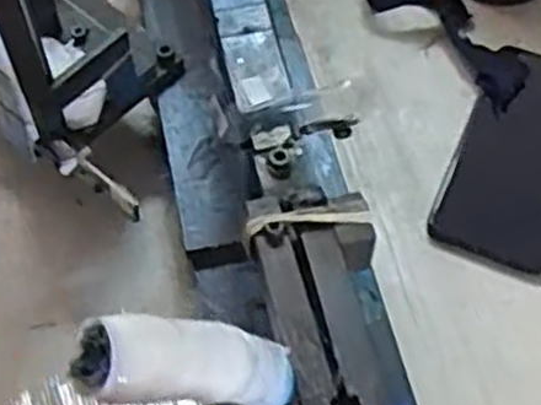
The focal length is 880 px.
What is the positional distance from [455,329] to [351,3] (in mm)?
269

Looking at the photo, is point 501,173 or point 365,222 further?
point 501,173

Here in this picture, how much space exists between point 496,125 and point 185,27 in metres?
0.22

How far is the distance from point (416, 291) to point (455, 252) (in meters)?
0.04

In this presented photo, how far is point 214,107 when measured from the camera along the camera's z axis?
1.430 feet

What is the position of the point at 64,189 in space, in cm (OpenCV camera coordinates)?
(-13.6, -0.8, 57.4)

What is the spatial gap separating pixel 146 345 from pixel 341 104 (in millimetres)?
188

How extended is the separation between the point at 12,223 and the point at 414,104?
11.06 inches

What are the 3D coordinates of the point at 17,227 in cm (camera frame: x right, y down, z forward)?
(-16.3, 1.6, 55.8)

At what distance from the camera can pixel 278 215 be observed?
37.3 centimetres

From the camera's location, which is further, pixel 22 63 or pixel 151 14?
pixel 151 14

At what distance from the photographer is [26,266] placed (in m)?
0.55

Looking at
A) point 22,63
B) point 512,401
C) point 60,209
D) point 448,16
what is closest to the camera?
point 22,63

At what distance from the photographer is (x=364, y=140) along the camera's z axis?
0.60m

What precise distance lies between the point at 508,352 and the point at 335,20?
0.28m

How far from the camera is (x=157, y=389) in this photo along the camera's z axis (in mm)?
262

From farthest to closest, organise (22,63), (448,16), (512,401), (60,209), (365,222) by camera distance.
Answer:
(448,16), (60,209), (512,401), (22,63), (365,222)

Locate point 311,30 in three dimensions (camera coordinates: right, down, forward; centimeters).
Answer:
(3.1, -13.0, 66.0)

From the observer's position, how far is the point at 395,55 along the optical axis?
0.64 metres

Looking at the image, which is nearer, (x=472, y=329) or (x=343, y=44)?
(x=472, y=329)

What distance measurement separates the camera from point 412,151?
23.13 inches

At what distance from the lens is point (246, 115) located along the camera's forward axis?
0.41 metres

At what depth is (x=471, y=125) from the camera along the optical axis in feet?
1.94
